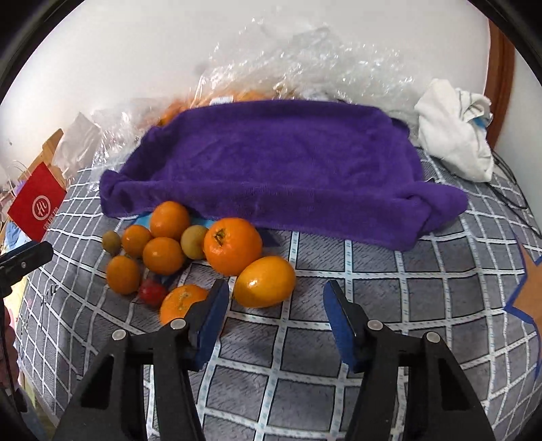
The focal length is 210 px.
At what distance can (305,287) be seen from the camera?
0.465ft

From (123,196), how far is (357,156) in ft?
0.906

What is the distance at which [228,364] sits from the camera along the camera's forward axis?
113 millimetres

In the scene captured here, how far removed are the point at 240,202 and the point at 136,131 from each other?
325 millimetres

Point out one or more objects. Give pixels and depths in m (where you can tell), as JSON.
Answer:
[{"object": "tangerine", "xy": [181, 302], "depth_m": 0.115}, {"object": "small red fruit", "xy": [152, 292], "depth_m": 0.134}, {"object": "oval orange fruit", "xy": [264, 287], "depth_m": 0.122}, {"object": "white cloth", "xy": [454, 129]}, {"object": "purple towel", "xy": [271, 163], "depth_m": 0.225}]

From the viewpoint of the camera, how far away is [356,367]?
0.056 meters

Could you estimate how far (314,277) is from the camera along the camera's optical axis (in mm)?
145

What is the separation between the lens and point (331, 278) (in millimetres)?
143

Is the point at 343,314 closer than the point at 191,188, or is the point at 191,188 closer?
the point at 343,314

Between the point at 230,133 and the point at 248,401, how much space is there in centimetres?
31.7

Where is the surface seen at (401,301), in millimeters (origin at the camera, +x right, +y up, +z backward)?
(90, -50, -123)

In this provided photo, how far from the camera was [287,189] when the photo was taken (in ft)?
0.494

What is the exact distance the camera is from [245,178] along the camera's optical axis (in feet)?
0.702

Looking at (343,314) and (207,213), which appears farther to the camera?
(207,213)

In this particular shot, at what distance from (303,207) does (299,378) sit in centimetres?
11.9

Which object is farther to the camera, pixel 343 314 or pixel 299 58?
pixel 299 58

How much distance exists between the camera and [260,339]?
123 millimetres

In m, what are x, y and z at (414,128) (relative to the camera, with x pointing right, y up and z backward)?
(0.237, 0.174, -0.265)
